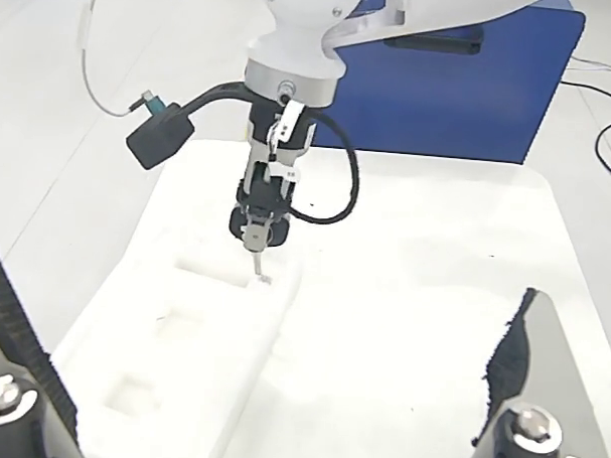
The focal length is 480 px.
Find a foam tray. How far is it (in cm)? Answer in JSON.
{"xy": [180, 373], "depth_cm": 48.5}
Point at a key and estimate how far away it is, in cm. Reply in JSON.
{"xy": [259, 267], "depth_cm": 57.6}
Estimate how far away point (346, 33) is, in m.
0.338
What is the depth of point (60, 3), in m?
2.699
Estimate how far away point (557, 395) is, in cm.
9.0
